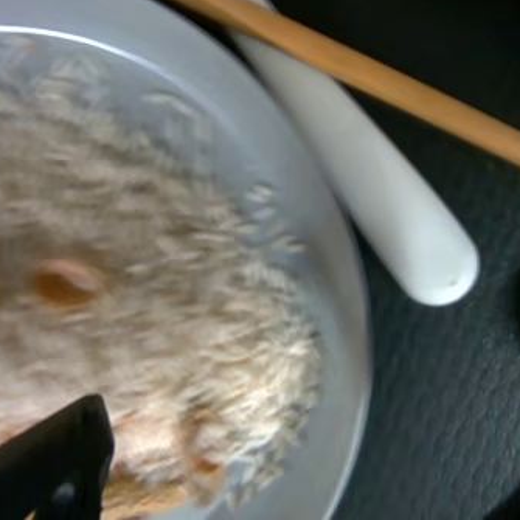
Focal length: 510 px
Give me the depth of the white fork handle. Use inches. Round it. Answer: 5
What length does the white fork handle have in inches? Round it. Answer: 3
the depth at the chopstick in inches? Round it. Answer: 5
